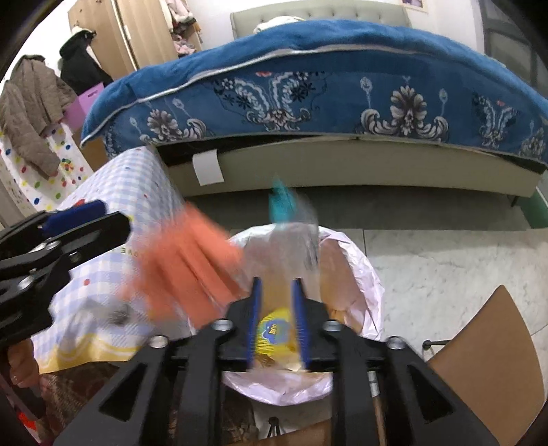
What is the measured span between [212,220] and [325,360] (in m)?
0.79

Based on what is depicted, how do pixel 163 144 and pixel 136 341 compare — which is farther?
pixel 163 144

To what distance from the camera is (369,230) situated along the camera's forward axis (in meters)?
0.63

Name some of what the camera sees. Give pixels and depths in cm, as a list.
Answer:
- blue flowered blanket (308, 69): 31.4 cm

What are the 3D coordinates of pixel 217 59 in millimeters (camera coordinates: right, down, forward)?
(-122, -358, 314)

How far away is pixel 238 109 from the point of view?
40.4cm

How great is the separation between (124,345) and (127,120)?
59.3 centimetres

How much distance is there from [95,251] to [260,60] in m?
0.41

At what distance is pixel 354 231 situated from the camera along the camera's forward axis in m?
0.64

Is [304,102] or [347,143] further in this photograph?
[347,143]

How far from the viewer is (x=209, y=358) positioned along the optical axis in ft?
0.20

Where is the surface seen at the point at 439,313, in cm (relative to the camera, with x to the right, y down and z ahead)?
(44.6, 21.8, 42.0)

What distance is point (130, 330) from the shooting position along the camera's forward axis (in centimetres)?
14.8

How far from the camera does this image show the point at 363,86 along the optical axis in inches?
12.65

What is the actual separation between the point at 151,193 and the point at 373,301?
1.355 ft

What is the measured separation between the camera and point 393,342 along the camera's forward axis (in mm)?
68

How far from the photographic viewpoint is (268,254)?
361 millimetres

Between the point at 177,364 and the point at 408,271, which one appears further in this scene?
the point at 408,271
